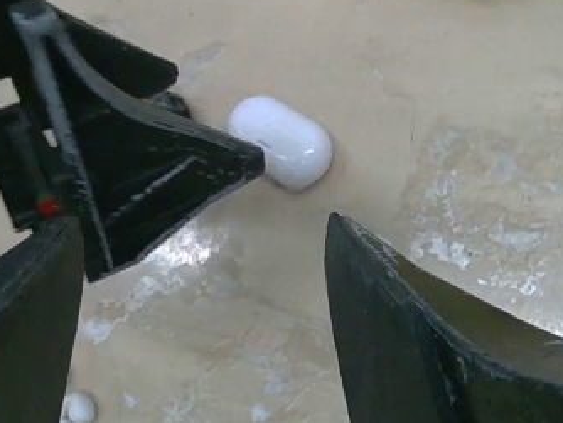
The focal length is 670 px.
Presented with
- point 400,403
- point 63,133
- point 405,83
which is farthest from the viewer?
point 405,83

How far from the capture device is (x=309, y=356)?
35.7cm

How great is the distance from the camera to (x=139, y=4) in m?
0.461

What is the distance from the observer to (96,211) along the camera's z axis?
0.732 ft

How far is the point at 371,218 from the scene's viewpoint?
369 millimetres

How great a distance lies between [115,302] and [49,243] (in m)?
0.288

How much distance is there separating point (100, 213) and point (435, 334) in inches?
6.51

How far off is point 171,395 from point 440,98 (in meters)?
0.222

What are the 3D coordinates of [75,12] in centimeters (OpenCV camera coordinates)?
(-15.5, -14.9, 47.5)

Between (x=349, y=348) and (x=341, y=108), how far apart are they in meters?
0.282

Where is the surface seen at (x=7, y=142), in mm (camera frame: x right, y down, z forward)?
(-94, -24, 219)

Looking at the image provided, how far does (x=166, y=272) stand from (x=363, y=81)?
0.162m

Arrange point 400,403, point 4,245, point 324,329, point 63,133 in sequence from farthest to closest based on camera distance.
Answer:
point 4,245 > point 324,329 > point 63,133 > point 400,403

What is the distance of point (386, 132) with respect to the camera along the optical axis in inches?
15.00

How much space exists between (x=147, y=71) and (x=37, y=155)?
0.118m

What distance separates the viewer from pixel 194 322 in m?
0.379

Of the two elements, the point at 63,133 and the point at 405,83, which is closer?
the point at 63,133

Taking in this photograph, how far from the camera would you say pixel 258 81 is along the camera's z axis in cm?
41.4

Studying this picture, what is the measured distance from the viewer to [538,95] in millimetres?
364

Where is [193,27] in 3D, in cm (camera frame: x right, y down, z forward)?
(-6.0, -12.5, 44.1)

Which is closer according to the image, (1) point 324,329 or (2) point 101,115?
(2) point 101,115

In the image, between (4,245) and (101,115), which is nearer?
(101,115)

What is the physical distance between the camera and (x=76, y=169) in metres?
0.208
